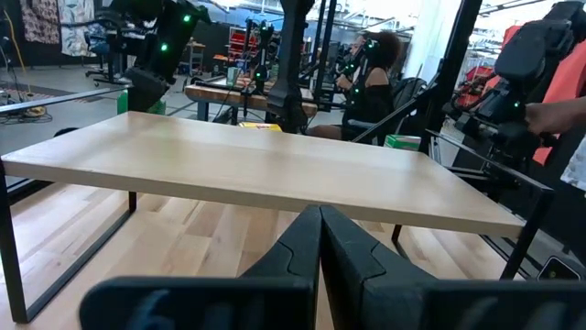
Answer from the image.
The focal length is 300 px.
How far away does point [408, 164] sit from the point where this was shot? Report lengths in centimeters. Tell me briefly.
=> From where the picture was taken, point [408, 164] is about 34.4 centimeters away.
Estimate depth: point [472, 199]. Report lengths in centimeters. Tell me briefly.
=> Point [472, 199] lies at roughly 27.3 centimeters from the camera.
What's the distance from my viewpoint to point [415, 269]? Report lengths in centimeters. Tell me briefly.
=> Seen from the camera, point [415, 269] lies at a depth of 6.2 centimeters.
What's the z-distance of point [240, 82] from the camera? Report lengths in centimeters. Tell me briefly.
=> From the viewpoint of this photo, point [240, 82] is 219.6 centimeters away.
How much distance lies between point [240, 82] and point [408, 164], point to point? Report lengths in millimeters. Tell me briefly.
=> The vector from point [240, 82] to point [408, 164] has a length of 2028 millimeters.
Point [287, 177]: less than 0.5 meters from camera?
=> yes
